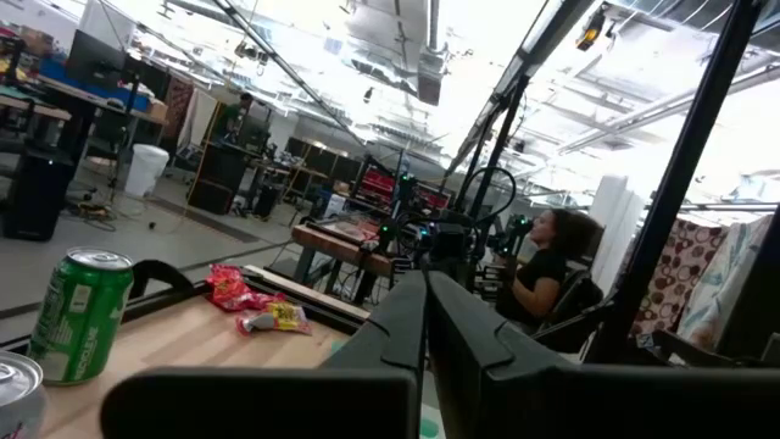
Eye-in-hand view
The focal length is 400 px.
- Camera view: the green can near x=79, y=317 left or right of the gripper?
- left
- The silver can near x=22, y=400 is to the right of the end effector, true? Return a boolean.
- false
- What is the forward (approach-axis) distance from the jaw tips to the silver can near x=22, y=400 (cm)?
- 5.7cm
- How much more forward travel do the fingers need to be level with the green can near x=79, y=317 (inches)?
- 8.3in
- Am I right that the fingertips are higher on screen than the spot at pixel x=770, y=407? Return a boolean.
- true
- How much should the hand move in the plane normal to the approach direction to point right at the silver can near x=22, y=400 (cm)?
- left by 19.5cm and down by 9.5cm
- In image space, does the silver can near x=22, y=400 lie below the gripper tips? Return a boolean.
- true
